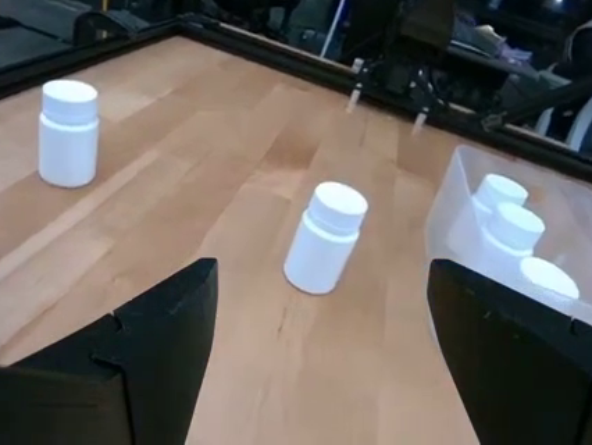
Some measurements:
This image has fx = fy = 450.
Let me know the depth of the white cap @ (68, 95). I need it in inches. ~12.3 inches
Set the gripper width for the white cap @ (68, 95): how wide is it in inches? ~1.4 inches
